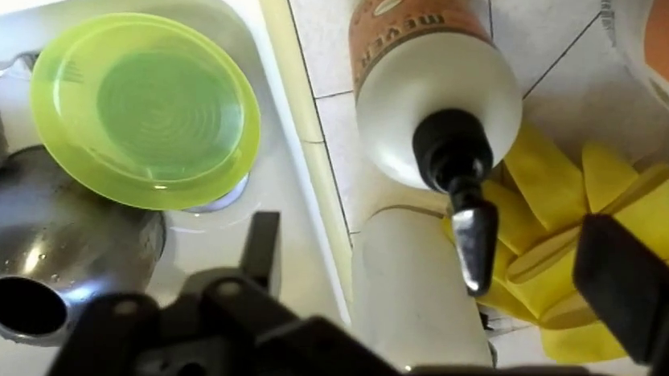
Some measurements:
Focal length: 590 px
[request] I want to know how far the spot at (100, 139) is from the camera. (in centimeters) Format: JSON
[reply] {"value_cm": 50.6}
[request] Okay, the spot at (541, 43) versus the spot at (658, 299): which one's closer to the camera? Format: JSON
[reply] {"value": "spot at (658, 299)"}
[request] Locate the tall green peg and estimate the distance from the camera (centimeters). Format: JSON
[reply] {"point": null, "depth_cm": null}
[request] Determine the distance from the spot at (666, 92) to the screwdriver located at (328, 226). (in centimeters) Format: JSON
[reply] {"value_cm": null}
